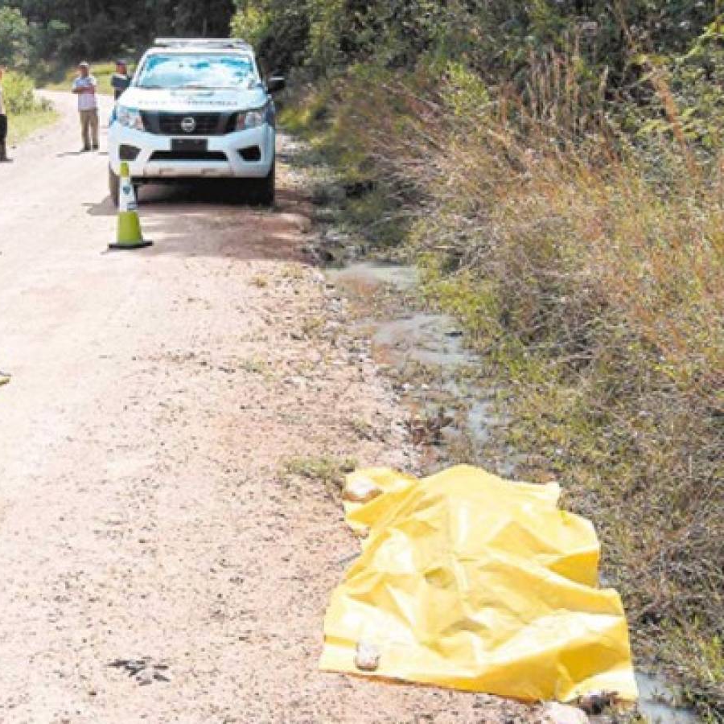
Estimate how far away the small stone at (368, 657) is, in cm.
365.2
